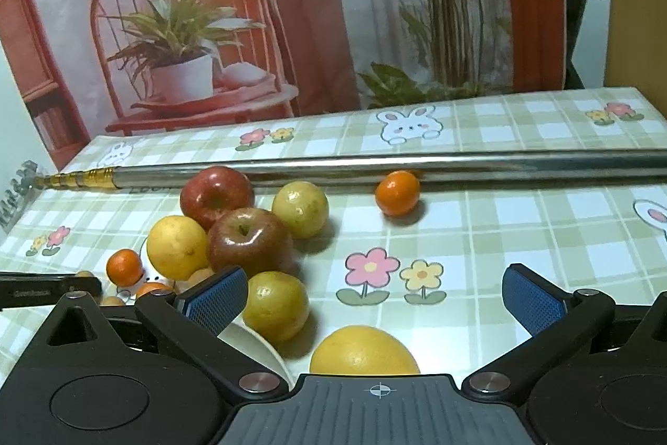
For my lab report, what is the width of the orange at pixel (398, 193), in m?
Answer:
0.040
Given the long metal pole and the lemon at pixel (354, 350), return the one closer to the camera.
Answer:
lemon
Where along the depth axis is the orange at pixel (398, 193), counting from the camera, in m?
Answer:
0.324
